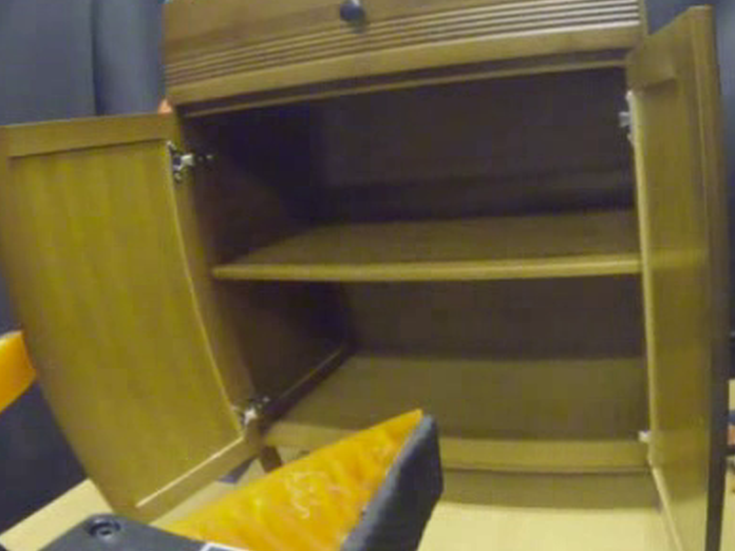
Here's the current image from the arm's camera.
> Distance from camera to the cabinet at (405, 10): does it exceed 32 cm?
yes
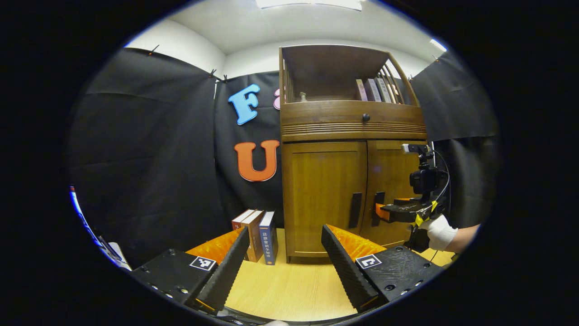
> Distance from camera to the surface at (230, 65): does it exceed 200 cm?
no
